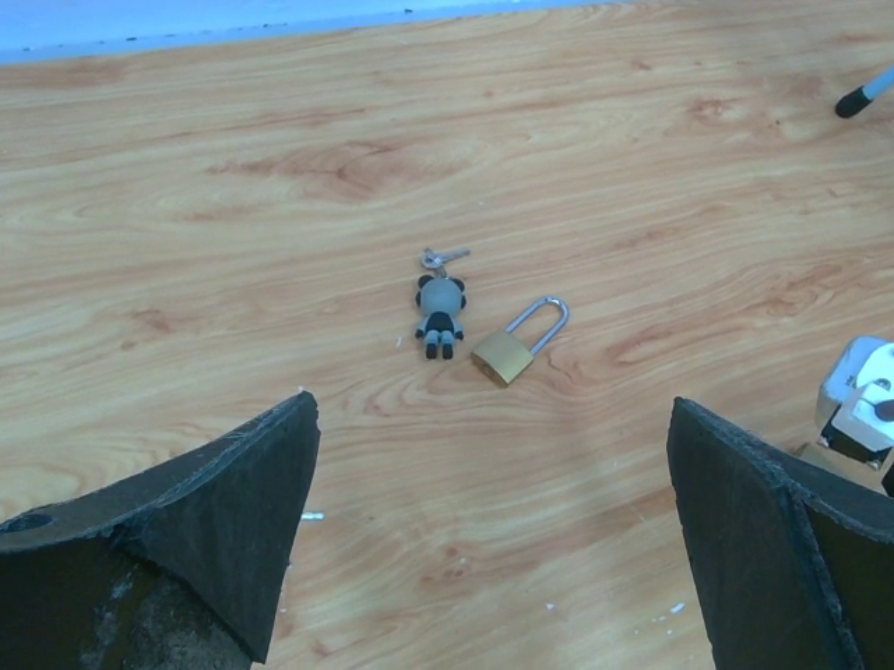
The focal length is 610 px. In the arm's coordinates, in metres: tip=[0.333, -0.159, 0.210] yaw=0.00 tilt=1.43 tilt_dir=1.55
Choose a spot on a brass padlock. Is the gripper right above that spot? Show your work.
Brass padlock: at (502, 356)
Where the gripper would land: (448, 562)
Gap right in the picture ≈ 0.026 m
Gap up in the picture ≈ 0.117 m
Picture right, in the arm's axes = (cos(yaw), sin(yaw)) = (cos(0.00), sin(0.00)) = (1.000, 0.000)
Picture up, in the arm's axes = (-sin(yaw), cos(yaw)) = (0.000, 1.000)
Move = gap right × picture right + gap up × picture up = 0.026 × (1.000, 0.000) + 0.117 × (0.000, 1.000) = (0.026, 0.117) m
Target = tip + move = (0.333, -0.159) + (0.026, 0.117) = (0.359, -0.042) m
Length of the move = √(0.026² + 0.117²) = 0.120 m
Lined up (within 0.02 m)? 0.120 ≥ 0.02, so no
